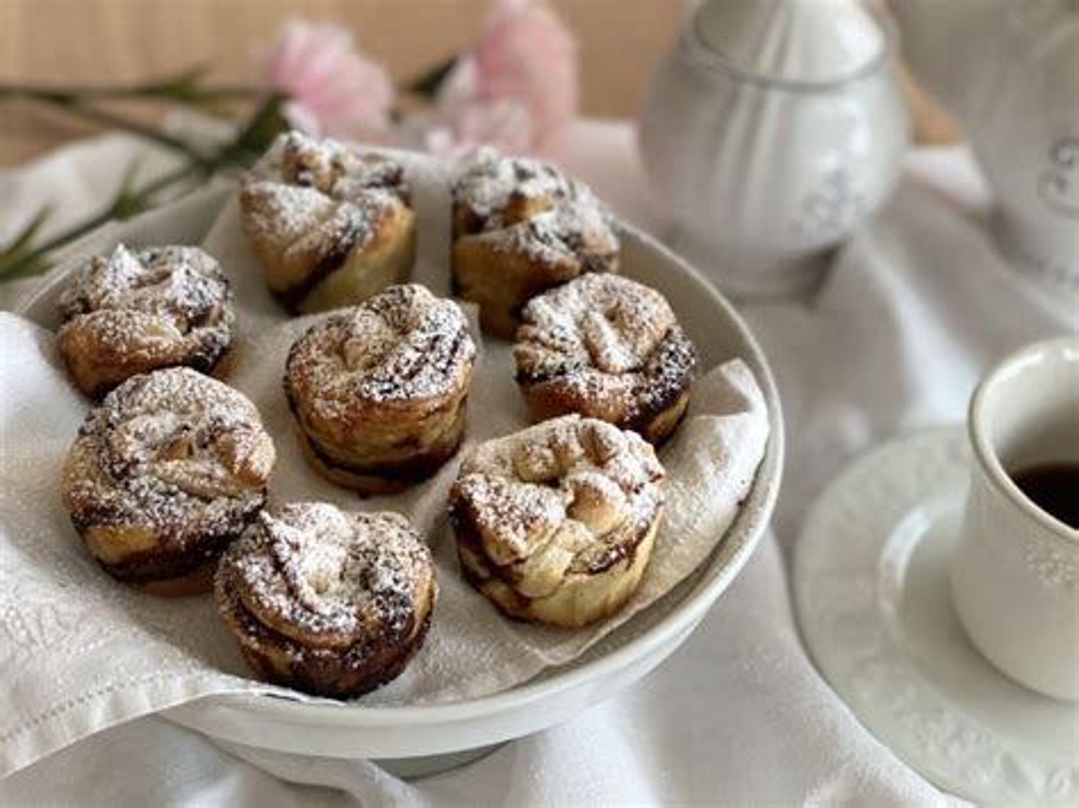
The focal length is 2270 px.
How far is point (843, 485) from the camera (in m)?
0.869
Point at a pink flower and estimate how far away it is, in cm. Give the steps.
Location: (328, 83)
Endpoints: (278, 37), (385, 130)
Apparent size = √((385 - 278)² + (130 - 37)²) = 142 px
Actual size ≈ 6.2 cm
Distance = focal length × actual size / apparent size = 2270 × 6.2 / 142 = 99.1 cm
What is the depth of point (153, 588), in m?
0.697
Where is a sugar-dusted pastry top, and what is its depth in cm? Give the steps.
Location: (558, 499)
Endpoints: (458, 524), (663, 474)
Apparent size = √((663 - 458)² + (524 - 474)²) = 211 px
Actual size ≈ 6.4 cm
Distance = focal length × actual size / apparent size = 2270 × 6.4 / 211 = 68.9 cm
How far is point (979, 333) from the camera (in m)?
0.950
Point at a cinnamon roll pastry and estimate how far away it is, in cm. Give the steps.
Location: (167, 479)
Endpoints: (119, 579), (215, 381)
Apparent size = √((215 - 119)² + (579 - 381)²) = 220 px
Actual size ≈ 6.7 cm
Distance = focal length × actual size / apparent size = 2270 × 6.7 / 220 = 69.1 cm
